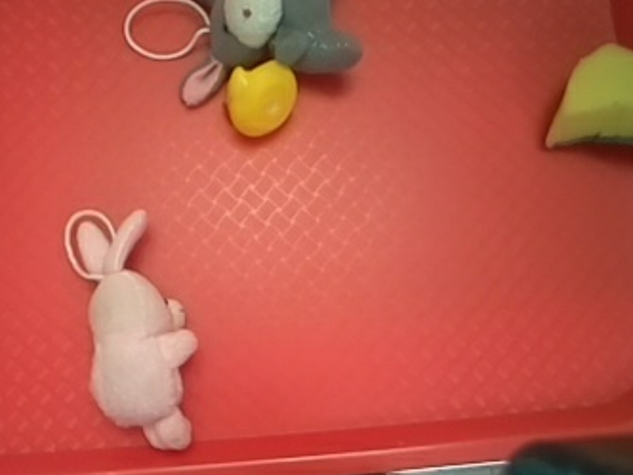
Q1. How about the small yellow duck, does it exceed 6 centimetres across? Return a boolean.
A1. False

